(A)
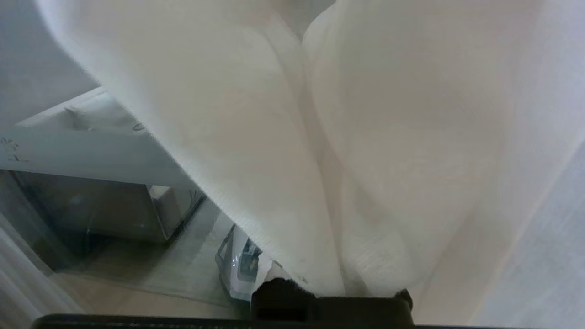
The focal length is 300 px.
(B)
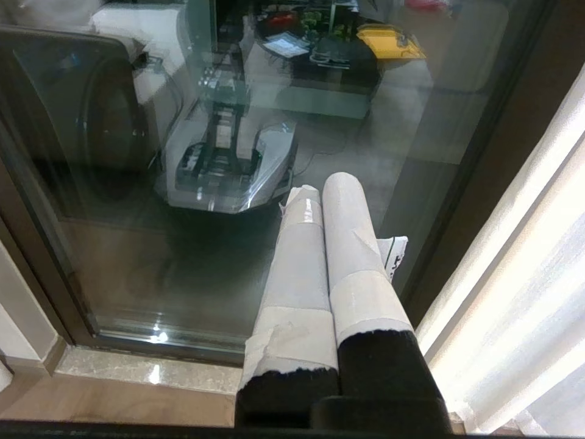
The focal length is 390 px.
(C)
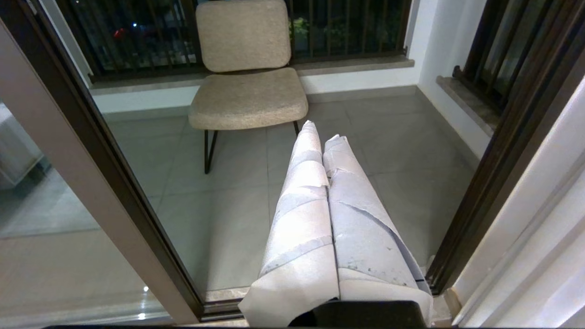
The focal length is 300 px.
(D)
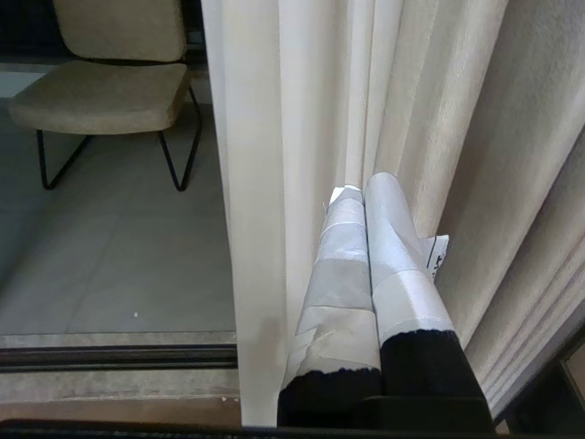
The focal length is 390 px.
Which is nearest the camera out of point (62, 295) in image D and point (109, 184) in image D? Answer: point (62, 295) in image D
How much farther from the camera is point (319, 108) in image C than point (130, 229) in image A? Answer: 0.59 m
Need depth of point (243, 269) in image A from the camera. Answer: approximately 1.38 m
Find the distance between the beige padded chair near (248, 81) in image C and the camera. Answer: approximately 1.80 m
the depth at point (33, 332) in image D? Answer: approximately 1.35 m
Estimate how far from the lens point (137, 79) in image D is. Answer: approximately 1.77 m
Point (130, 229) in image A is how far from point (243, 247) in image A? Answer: approximately 0.66 m
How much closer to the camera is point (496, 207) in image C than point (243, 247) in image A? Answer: 0.73 m
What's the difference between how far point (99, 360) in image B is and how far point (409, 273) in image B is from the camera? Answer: approximately 0.32 m
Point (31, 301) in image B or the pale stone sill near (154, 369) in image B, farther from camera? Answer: the pale stone sill near (154, 369) in image B
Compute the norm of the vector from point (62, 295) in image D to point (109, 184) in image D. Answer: approximately 0.60 m
